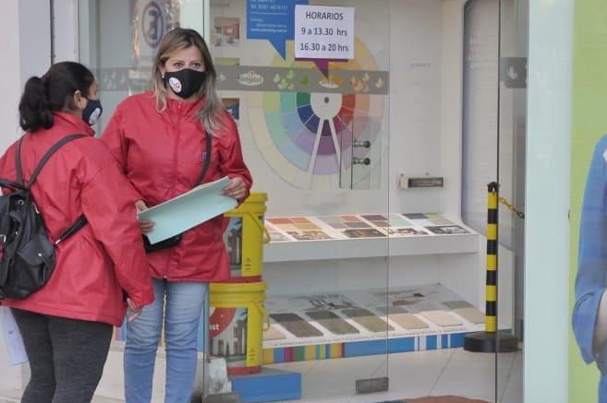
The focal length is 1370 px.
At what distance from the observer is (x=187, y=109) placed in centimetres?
609

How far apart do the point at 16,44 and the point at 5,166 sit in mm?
2327

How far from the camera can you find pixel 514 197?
6.37 meters

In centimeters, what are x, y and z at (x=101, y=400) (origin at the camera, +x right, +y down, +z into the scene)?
(-109, 107, 742)

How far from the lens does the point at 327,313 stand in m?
8.04

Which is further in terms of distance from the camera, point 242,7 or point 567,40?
point 242,7

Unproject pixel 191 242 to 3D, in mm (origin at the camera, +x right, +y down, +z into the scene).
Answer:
(-487, 177, 6005)

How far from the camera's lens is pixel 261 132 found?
26.4ft

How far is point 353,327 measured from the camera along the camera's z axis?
8.11m

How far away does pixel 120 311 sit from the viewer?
18.0ft

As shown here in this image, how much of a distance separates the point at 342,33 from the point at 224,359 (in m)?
1.93

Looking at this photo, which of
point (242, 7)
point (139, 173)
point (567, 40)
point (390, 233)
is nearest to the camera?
point (567, 40)

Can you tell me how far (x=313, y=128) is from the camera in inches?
314

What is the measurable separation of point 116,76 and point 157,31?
451 millimetres

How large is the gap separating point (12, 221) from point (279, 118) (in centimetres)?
284

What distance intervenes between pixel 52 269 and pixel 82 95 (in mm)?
753

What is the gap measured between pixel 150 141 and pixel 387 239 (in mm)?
2385

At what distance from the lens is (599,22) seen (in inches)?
192

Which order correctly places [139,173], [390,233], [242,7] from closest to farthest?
1. [139,173]
2. [242,7]
3. [390,233]

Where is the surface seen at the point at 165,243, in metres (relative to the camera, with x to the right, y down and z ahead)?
(-0.59, 0.18, 5.96)

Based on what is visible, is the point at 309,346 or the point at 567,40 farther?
the point at 309,346

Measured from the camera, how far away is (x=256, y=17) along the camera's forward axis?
740 centimetres

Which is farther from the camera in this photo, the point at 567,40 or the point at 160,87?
the point at 160,87
